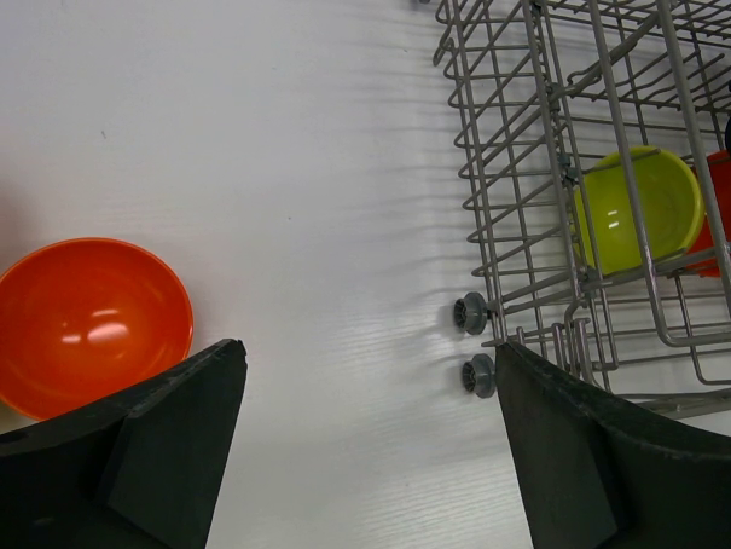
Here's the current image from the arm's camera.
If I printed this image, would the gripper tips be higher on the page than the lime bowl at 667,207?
no
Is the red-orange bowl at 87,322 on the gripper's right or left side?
left
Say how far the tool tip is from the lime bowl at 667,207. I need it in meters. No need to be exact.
roughly 0.34 metres
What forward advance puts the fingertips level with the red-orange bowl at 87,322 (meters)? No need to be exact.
roughly 0.10 metres
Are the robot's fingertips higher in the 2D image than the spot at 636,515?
yes
